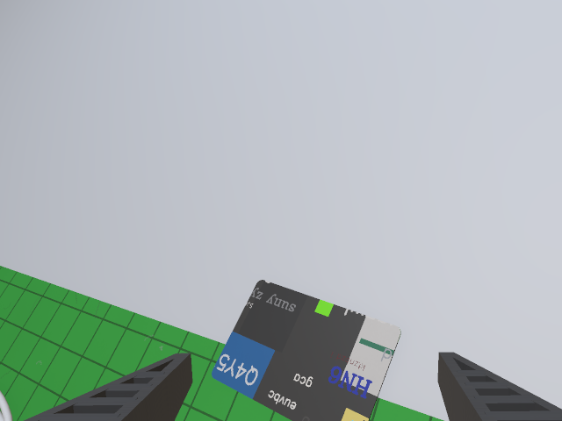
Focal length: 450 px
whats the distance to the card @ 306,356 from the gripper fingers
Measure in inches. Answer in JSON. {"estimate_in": 2.4}
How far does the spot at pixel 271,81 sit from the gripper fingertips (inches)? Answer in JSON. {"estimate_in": 9.4}
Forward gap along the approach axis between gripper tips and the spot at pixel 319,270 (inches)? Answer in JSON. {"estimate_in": 3.3}
